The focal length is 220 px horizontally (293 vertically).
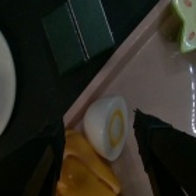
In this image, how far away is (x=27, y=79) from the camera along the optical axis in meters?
0.208

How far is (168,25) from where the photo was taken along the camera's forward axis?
208 millimetres

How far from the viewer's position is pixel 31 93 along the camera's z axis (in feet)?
0.683

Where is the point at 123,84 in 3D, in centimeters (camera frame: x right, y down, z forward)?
(2.5, -1.0, 21.2)

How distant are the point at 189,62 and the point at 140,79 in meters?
0.046

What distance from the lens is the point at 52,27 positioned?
0.166 metres

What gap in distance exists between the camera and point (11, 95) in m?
0.208

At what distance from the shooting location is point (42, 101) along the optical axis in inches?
8.16

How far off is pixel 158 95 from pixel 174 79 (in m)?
0.018

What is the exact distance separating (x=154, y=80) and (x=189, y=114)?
0.040m

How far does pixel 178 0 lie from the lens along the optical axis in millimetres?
181

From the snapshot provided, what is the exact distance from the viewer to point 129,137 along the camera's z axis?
8.41 inches

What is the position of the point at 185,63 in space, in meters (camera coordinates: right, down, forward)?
(0.081, -0.024, 0.208)

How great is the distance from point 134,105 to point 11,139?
12.3 cm
